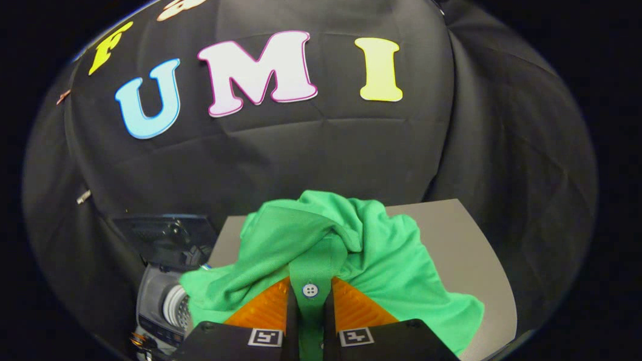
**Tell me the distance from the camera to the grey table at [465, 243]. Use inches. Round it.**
8

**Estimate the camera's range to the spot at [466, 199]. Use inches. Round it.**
26

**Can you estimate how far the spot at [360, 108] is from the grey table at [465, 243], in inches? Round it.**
23

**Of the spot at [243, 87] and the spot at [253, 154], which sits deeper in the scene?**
spot at [253, 154]

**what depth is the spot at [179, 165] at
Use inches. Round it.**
24

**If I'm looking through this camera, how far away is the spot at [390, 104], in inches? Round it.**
25

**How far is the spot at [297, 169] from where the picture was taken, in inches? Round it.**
29

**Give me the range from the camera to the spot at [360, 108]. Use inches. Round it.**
25

